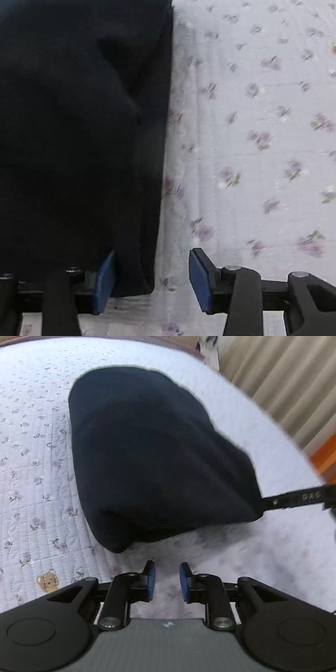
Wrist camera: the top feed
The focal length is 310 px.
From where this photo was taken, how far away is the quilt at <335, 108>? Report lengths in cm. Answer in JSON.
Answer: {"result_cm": 20.7}
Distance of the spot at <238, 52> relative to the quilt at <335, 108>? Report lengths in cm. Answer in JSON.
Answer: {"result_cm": 9.9}
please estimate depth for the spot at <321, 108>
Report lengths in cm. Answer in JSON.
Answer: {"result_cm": 21.0}
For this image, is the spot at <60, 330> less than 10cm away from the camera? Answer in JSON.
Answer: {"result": true}
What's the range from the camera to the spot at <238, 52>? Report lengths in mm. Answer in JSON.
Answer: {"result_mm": 256}
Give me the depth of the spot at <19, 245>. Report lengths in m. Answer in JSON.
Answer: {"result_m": 0.135}
